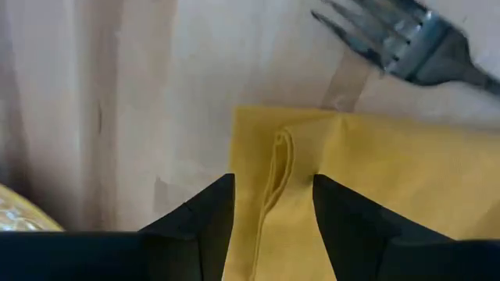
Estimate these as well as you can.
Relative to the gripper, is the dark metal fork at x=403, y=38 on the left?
no

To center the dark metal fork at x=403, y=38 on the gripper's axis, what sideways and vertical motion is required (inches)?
1.9 inches right, then 2.4 inches up

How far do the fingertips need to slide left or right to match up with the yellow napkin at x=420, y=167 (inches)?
2.6 inches right

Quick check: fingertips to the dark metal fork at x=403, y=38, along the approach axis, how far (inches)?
0.4 inches

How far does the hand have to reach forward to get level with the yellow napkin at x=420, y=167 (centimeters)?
0.8 centimeters

